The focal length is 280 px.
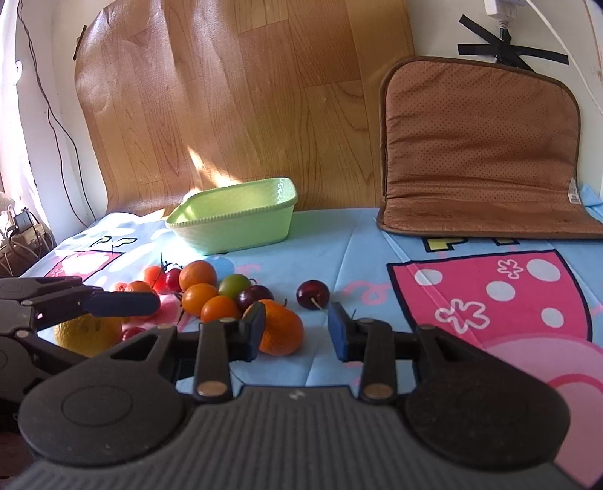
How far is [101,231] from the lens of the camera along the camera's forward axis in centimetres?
53.5

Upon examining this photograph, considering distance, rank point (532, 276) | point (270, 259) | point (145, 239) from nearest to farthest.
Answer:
point (532, 276)
point (270, 259)
point (145, 239)

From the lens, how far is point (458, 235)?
0.280m

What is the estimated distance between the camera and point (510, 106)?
11.75 inches

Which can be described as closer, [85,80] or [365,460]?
[365,460]

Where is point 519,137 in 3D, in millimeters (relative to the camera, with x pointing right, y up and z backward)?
(354, 164, -314)

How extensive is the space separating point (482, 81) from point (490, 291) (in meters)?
0.321

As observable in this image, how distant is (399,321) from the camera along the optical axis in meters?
0.193

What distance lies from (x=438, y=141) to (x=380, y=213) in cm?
14.6

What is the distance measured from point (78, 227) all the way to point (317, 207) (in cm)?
72.6

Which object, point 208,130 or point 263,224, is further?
point 208,130

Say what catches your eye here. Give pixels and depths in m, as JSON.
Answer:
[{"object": "brown cushion", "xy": [479, 151], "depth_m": 0.353}, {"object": "large yellow citrus", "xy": [87, 336], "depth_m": 0.168}, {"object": "stem", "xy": [317, 305], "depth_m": 0.217}, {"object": "mandarin", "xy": [283, 332], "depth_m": 0.172}, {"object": "empty green basket", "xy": [234, 222], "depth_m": 0.324}]

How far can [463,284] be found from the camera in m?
0.212

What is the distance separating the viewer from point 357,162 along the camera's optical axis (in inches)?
17.50

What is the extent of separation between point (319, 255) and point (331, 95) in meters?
0.260

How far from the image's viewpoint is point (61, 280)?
0.151 meters

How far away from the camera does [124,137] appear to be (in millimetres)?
545

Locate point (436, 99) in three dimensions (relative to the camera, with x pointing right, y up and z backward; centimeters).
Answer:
(21.0, 20.9, -33.7)
